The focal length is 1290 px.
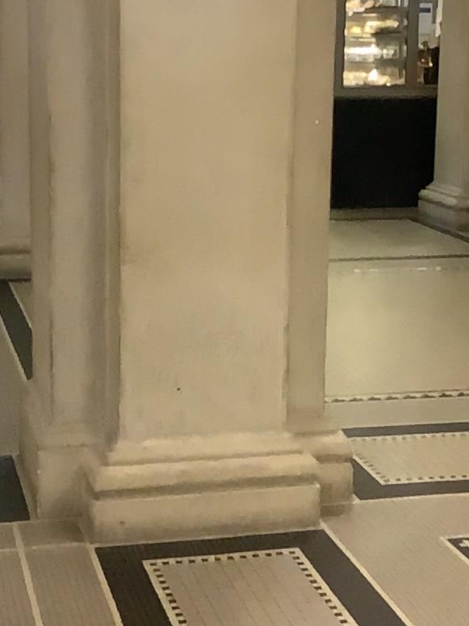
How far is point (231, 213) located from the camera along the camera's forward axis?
12.6 ft

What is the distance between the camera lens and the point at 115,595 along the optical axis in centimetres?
351

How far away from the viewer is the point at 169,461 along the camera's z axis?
12.9 feet

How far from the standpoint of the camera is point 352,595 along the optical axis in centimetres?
354

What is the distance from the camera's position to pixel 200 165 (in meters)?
3.75

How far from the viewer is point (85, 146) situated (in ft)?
12.3

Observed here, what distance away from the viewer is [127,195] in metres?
3.73

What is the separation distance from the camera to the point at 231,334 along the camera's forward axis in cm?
393

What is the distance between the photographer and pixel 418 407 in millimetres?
4963
